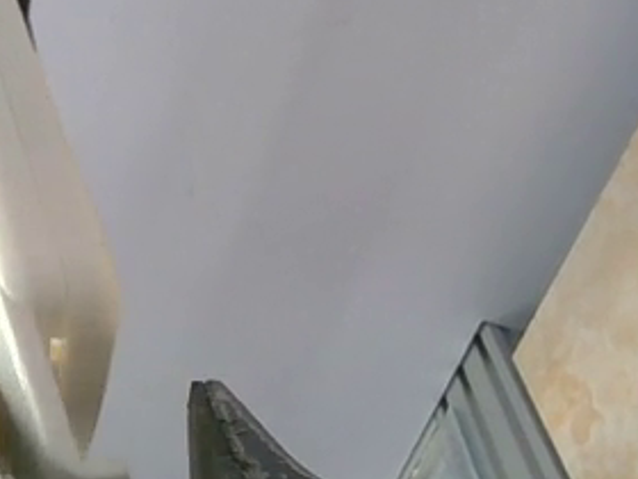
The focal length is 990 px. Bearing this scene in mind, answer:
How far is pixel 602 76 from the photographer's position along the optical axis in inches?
27.14

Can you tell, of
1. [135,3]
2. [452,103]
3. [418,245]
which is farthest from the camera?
[418,245]

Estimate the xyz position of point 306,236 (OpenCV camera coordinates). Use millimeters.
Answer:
(-12, -2, 723)

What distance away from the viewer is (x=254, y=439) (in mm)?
116

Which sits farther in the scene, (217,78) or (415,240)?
(415,240)

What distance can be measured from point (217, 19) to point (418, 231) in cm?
20.9

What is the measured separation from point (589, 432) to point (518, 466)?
0.236 ft

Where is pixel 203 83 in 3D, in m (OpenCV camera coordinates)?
(-0.079, -0.105, 0.665)

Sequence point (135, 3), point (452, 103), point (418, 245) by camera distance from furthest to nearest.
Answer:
point (418, 245) > point (452, 103) > point (135, 3)

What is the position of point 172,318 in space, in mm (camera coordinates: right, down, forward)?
(-113, 60, 743)

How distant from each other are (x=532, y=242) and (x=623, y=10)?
0.548ft

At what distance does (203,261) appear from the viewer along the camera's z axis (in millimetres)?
724

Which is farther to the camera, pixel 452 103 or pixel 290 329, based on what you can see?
pixel 290 329

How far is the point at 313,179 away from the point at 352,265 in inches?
2.95

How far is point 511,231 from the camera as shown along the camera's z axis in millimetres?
735

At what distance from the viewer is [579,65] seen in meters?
0.685

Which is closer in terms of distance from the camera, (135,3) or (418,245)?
(135,3)

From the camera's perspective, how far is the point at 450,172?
2.333ft

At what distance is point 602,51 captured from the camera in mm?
682

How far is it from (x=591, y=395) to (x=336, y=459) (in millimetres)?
265

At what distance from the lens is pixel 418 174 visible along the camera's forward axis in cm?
70.9

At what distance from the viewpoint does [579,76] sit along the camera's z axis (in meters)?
0.688

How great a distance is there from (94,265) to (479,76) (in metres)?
0.583
